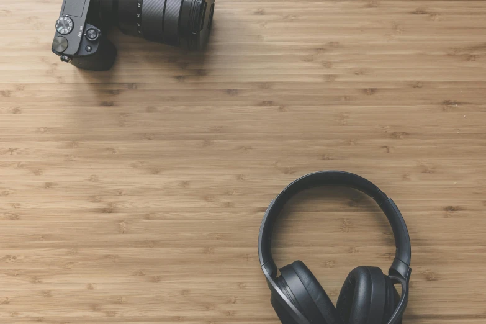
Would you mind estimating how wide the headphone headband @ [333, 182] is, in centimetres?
16.0 cm

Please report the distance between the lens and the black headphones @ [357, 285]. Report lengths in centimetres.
58.4 cm

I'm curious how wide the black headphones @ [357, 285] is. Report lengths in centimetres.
18.0 cm

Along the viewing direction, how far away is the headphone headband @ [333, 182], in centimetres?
62.6 cm

